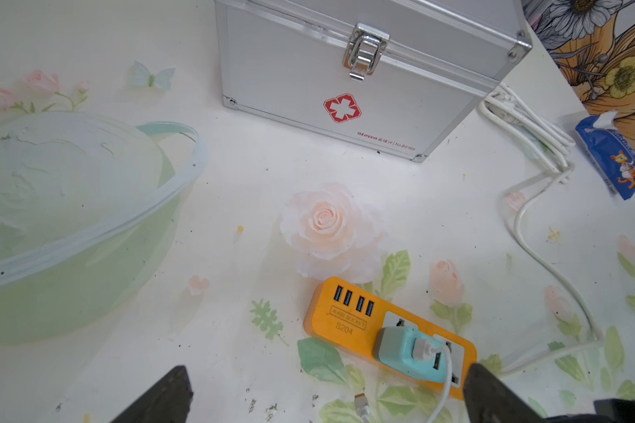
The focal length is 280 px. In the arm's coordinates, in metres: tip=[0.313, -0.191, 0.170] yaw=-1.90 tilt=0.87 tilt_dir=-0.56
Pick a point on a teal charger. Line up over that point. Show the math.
Teal charger: at (395, 340)
Where the gripper would land: (281, 356)
Error right in the image ≈ 0.078 m
Error up in the image ≈ 0.012 m
Image right, in the arm's axes = (cos(yaw), sin(yaw)) = (cos(-1.90), sin(-1.90)) = (-0.323, -0.946)
Image up, in the arm's axes = (-sin(yaw), cos(yaw)) = (0.946, -0.323)
Move = error right · image right + error up · image up = 0.078 · (-0.323, -0.946) + 0.012 · (0.946, -0.323) = (-0.014, -0.078) m
Goal = tip + move = (0.313, -0.191) + (-0.014, -0.078) = (0.299, -0.269) m
Length of the move = √((-0.014)² + (-0.078)²) = 0.079 m
Lined up before the move (within 0.02 m)? 0.079 ≥ 0.02, so no
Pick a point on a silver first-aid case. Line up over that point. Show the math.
Silver first-aid case: at (368, 63)
Where the gripper would land: (281, 356)
Error right in the image ≈ 0.051 m
Error up in the image ≈ 0.221 m
Image right, in the arm's axes = (cos(yaw), sin(yaw)) = (cos(-1.90), sin(-1.90)) = (-0.323, -0.946)
Image up, in the arm's axes = (-sin(yaw), cos(yaw)) = (0.946, -0.323)
Move = error right · image right + error up · image up = 0.051 · (-0.323, -0.946) + 0.221 · (0.946, -0.323) = (0.193, -0.120) m
Goal = tip + move = (0.313, -0.191) + (0.193, -0.120) = (0.506, -0.311) m
Length of the move = √(0.193² + (-0.120)²) = 0.227 m
Lined up before the move (within 0.02 m)? 0.227 ≥ 0.02, so no
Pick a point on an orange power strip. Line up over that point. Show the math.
Orange power strip: at (349, 314)
Where the gripper would land: (281, 356)
Error right in the image ≈ 0.054 m
Error up in the image ≈ 0.032 m
Image right, in the arm's axes = (cos(yaw), sin(yaw)) = (cos(-1.90), sin(-1.90)) = (-0.323, -0.946)
Image up, in the arm's axes = (-sin(yaw), cos(yaw)) = (0.946, -0.323)
Move = error right · image right + error up · image up = 0.054 · (-0.323, -0.946) + 0.032 · (0.946, -0.323) = (0.013, -0.061) m
Goal = tip + move = (0.313, -0.191) + (0.013, -0.061) = (0.326, -0.252) m
Length of the move = √(0.013² + (-0.061)²) = 0.062 m
Lined up before the move (within 0.02 m)? 0.062 ≥ 0.02, so no
